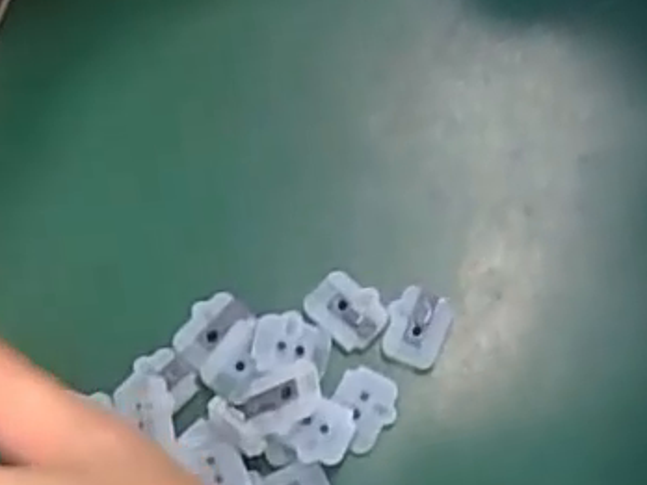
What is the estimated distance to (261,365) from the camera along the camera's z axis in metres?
0.27

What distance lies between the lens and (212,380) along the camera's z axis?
0.28 meters

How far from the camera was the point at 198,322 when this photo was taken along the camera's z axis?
0.28 metres

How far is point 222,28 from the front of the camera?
33.4cm

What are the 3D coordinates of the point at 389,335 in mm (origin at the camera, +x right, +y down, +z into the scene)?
(18, 26, 281)

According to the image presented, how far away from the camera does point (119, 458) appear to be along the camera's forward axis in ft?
0.66

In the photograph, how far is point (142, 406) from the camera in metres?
0.27

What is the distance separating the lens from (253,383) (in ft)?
0.89

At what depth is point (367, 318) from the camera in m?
0.28

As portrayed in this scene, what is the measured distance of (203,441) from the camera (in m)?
0.27
